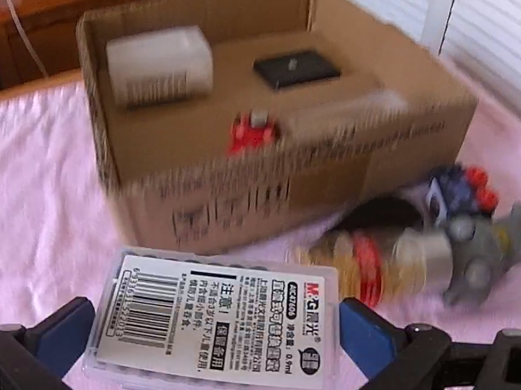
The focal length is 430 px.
1. Based on the image, is the white container at (x=159, y=73) less than 10 cm across? Answer in JSON.
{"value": true}
2. what sideways direction should the white container at (x=159, y=73) move in to be centred in the image horizontally? Answer in JSON.
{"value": "right"}
